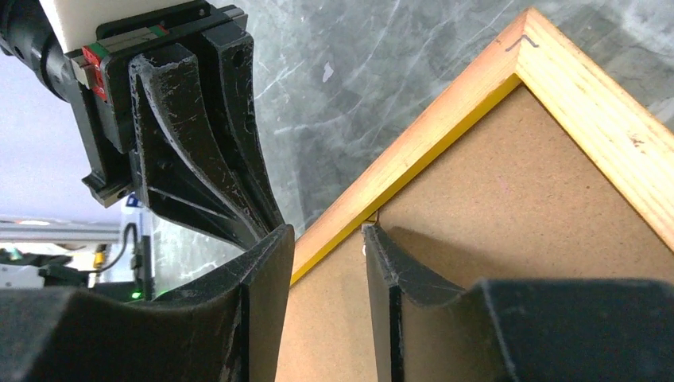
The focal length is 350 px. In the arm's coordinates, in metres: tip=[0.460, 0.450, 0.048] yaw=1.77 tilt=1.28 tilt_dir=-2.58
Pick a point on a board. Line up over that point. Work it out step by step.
Board: at (513, 207)
Spot straight below the gripper: (378, 237)
Gap right in the image: about 0.065 m
Gap up in the image: about 0.005 m
Image right, in the arm's axes = (cos(yaw), sin(yaw)) = (cos(1.77), sin(1.77)) = (-0.198, 0.980)
Image up, in the arm's axes = (-sin(yaw), cos(yaw)) = (-0.980, -0.198)
Move = gap right * image right + gap up * image up = 0.065 * (-0.198, 0.980) + 0.005 * (-0.980, -0.198) = (-0.018, 0.063) m
New position = tip + move = (0.460, 0.450) + (-0.018, 0.063) = (0.442, 0.513) m
Length of the move = sqrt((-0.018)^2 + 0.063^2) = 0.066 m
Already lined up (within 0.02 m)? 0.066 >= 0.02, so no
